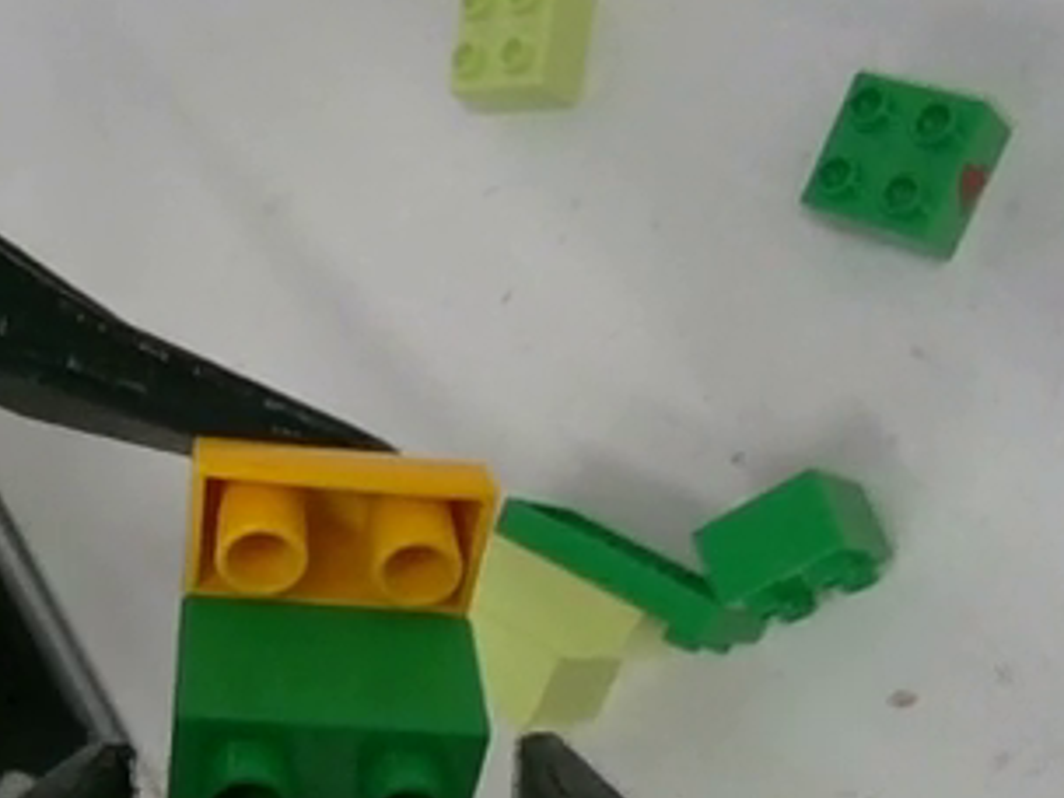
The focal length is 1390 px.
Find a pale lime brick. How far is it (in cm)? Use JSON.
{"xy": [526, 33], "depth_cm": 36.3}
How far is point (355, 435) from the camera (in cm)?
16.0
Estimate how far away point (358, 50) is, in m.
0.427
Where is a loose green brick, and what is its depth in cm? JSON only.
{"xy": [901, 159], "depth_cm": 29.9}
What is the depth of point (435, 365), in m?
0.401
